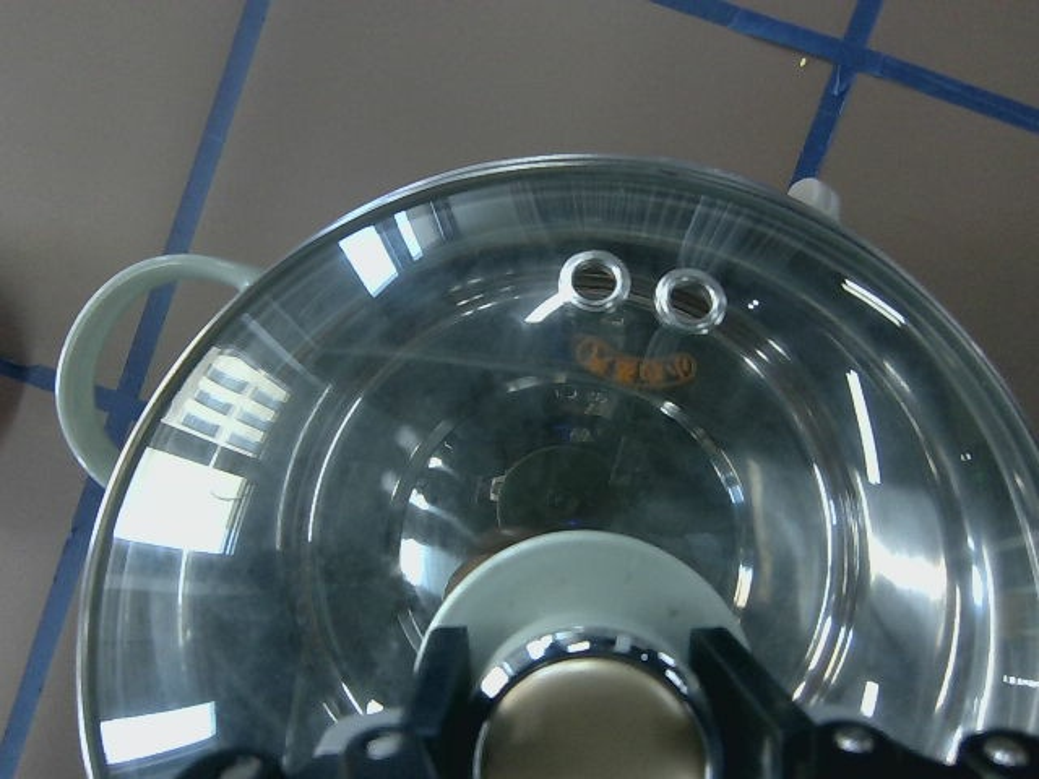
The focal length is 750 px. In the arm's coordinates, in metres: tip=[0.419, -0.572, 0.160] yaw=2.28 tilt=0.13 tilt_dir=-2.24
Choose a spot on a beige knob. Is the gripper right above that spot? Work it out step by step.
Beige knob: at (596, 718)
Spot straight below the gripper: (580, 666)
Gap right in the picture ≈ 0.000 m
Gap up in the picture ≈ 0.005 m (measured in the arm's xy plane; from this camera angle, the point appears below the landing spot)
Picture right, in the arm's axes = (cos(yaw), sin(yaw)) = (cos(2.28), sin(2.28)) = (-0.651, 0.759)
Picture up, in the arm's axes = (-sin(yaw), cos(yaw)) = (-0.759, -0.651)
Move = gap right · picture right + gap up · picture up = 0.000 · (-0.651, 0.759) + 0.005 · (-0.759, -0.651) = (-0.004, -0.003) m
Target = tip + move = (0.419, -0.572) + (-0.004, -0.003) = (0.415, -0.575) m
Length of the move = √((-0.004)² + (-0.003)²) = 0.005 m
Lined up (within 0.02 m)? 0.005 < 0.02, so yes
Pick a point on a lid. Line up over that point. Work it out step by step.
Lid: at (646, 349)
Spot straight below the gripper: (580, 666)
Gap right in the picture ≈ 0.025 m
Gap up in the picture ≈ 0.074 m
Picture right, in the arm's axes = (cos(yaw), sin(yaw)) = (cos(2.28), sin(2.28)) = (-0.651, 0.759)
Picture up, in the arm's axes = (-sin(yaw), cos(yaw)) = (-0.759, -0.651)
Move = gap right · picture right + gap up · picture up = 0.025 · (-0.651, 0.759) + 0.074 · (-0.759, -0.651) = (-0.072, -0.029) m
Target = tip + move = (0.419, -0.572) + (-0.072, -0.029) = (0.347, -0.601) m
Length of the move = √((-0.072)² + (-0.029)²) = 0.078 m
Lined up before moving (within 0.02 m)? 0.078 ≥ 0.02, so no
